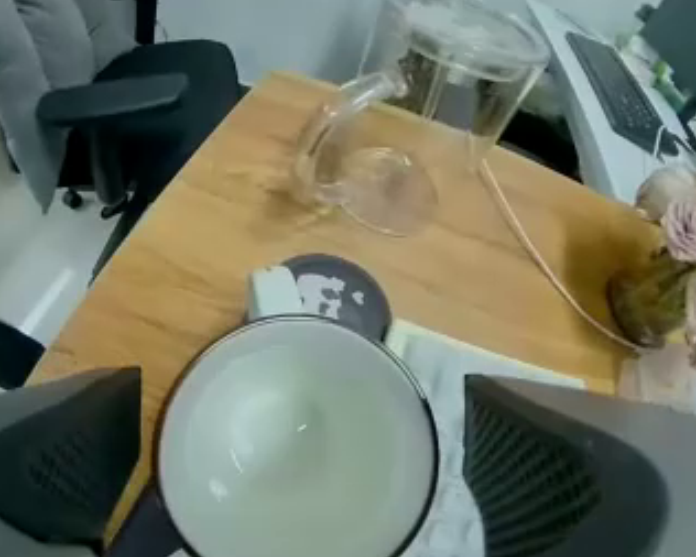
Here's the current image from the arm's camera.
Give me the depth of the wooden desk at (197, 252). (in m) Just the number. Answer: 0.213
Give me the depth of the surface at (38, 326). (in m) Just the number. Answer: 0.732
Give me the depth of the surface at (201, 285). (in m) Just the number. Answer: 0.206
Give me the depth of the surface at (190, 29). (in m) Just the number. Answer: 0.914
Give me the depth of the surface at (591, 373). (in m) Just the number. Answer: 0.248
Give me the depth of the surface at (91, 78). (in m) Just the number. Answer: 0.508
